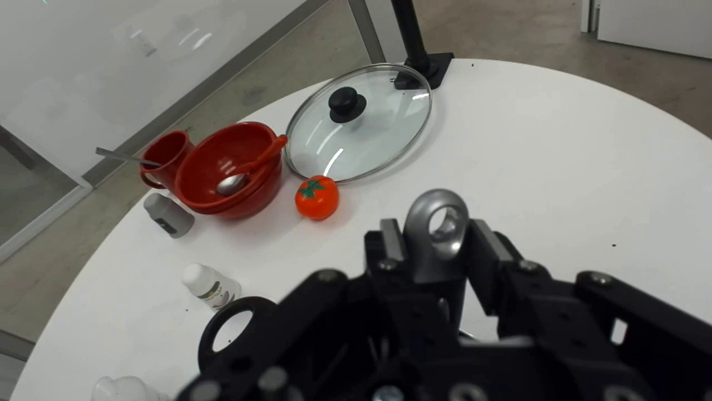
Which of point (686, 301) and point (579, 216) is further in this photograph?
point (579, 216)

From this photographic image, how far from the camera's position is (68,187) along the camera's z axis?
2489 mm

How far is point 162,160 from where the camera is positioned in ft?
2.298

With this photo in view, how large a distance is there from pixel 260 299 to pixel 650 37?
1.891m

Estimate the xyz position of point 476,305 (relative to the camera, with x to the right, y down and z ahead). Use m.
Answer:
(0.122, 0.105, 0.410)

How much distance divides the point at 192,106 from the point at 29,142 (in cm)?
89.3

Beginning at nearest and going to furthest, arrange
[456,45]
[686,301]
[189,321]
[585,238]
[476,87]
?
[686,301], [585,238], [189,321], [476,87], [456,45]

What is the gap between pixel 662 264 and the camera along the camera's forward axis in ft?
1.207

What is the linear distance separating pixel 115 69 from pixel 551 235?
2583 millimetres

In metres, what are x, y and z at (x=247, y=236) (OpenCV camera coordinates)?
(-0.158, 0.053, 0.599)

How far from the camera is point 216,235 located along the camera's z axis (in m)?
0.628

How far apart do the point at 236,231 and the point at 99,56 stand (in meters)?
2.205

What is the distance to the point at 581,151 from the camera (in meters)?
0.475

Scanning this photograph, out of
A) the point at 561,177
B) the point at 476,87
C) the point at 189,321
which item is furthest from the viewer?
the point at 476,87

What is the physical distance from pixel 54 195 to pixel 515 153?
2.788m

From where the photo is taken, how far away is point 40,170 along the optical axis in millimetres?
2351

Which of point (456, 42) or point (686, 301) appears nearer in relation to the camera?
point (686, 301)

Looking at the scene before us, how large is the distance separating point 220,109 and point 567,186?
249.6cm

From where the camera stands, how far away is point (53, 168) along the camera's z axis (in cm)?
238.6

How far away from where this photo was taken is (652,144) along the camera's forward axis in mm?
446

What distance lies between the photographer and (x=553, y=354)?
0.286 ft

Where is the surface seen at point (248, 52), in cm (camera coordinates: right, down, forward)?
(-73.4, -101.8, 280.6)
